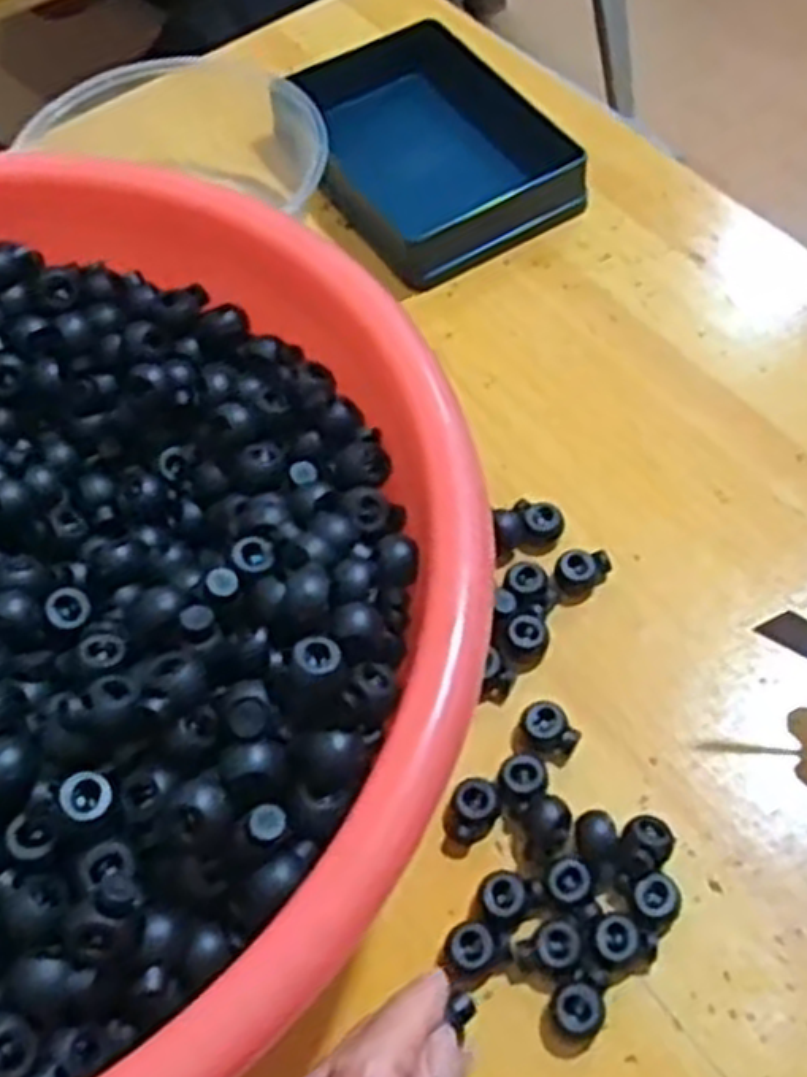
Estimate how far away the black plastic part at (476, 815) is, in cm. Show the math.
Edges: (490, 779), (453, 852)
True size ~ 2.9 cm
Size in pixels = sqrt((490 - 453)**2 + (852 - 779)**2) = 82 px
Focal length ~ 1100 px
Depth = focal length * true size / size in pixels = 1100 * 2.9 / 82 = 38.9 cm
